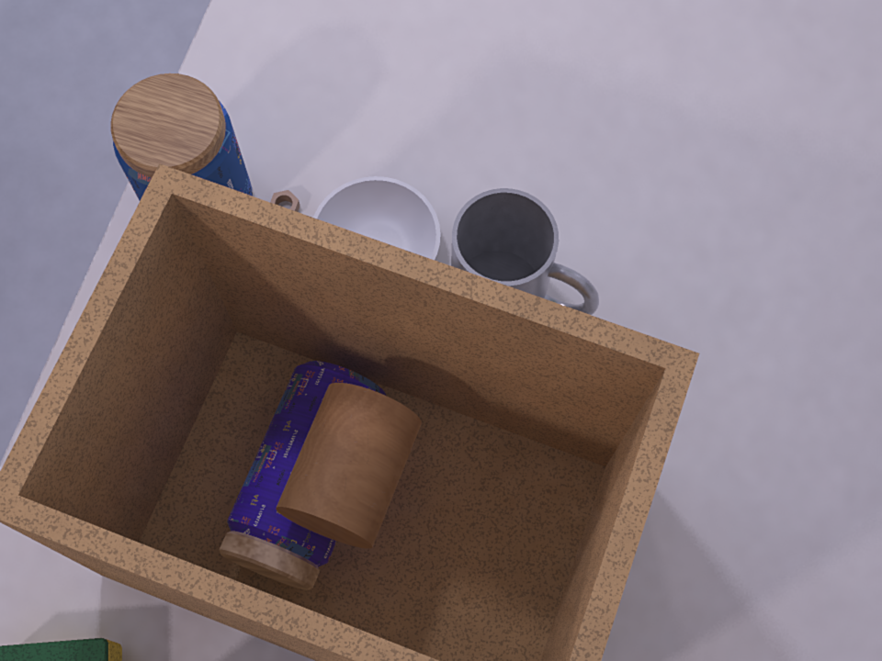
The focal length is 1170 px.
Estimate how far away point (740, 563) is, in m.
0.771
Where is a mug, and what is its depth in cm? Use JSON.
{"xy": [514, 245], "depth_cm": 82.6}
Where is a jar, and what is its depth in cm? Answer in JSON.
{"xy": [176, 133], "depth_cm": 74.4}
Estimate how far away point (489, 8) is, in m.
0.916
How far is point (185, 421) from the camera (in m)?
0.776
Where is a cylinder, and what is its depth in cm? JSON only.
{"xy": [350, 464], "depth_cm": 66.5}
